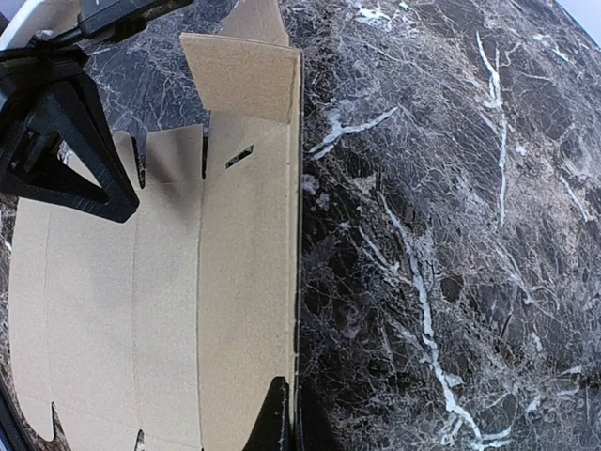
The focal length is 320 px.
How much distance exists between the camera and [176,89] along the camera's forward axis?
8.83 inches

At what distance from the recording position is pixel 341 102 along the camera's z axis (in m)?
0.209

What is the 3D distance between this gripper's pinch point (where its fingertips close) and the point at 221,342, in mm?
87

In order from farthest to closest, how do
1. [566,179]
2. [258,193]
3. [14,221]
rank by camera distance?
[14,221] → [566,179] → [258,193]

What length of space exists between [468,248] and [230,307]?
14.8 centimetres

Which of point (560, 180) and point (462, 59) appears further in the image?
point (462, 59)

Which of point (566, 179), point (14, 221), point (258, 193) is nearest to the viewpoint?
point (258, 193)

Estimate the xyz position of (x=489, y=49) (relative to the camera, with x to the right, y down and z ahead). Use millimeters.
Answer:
(167, -150, 208)

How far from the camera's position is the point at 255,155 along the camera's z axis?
16.2 cm

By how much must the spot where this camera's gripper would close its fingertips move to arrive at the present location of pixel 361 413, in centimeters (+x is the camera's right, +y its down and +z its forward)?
(4.2, 6.2, 7.7)

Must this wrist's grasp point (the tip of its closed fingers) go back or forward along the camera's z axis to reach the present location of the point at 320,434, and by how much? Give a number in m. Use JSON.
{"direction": "back", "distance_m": 0.032}

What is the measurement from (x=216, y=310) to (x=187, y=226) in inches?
2.34

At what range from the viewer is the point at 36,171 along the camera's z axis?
13.1 centimetres

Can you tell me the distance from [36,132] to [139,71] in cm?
14.8

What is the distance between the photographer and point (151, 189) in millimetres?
209

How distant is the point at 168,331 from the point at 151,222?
2.89 inches

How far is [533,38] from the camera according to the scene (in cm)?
20.8

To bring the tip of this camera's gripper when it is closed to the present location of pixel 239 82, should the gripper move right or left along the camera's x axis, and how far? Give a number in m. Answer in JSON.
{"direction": "left", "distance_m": 0.024}

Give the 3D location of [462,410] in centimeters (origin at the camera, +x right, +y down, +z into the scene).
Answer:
(11.0, 11.8, 16.4)

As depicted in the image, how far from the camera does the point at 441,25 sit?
0.708 feet

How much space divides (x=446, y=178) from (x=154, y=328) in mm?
215

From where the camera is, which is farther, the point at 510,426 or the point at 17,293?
the point at 17,293

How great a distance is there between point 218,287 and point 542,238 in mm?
219

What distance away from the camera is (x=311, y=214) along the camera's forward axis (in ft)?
0.645

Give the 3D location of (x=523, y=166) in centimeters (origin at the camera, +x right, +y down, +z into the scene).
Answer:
(16.8, -4.3, 18.9)

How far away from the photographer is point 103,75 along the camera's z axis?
238mm

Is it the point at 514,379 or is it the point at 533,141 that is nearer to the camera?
the point at 514,379
